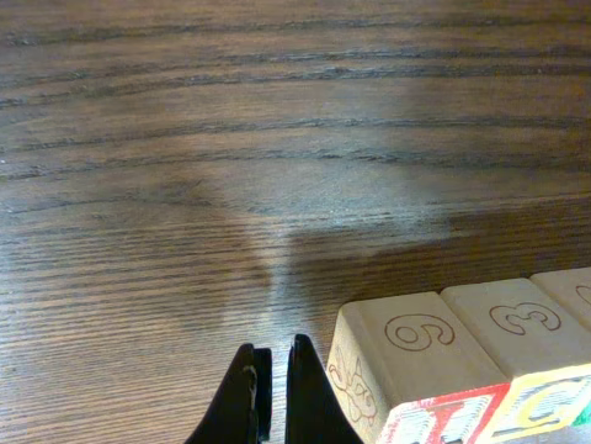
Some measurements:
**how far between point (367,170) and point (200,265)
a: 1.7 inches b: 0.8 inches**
a

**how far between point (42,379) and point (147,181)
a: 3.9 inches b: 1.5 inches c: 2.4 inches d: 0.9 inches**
c

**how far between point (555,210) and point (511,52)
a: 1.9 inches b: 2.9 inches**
a

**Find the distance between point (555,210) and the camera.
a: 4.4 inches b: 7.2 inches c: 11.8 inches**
a

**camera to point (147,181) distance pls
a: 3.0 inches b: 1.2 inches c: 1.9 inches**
a

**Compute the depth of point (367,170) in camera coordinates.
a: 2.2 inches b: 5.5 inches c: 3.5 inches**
c

